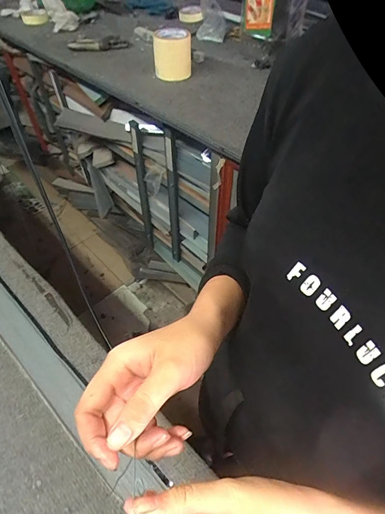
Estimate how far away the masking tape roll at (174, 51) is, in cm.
86.1
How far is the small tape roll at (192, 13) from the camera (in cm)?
119.9
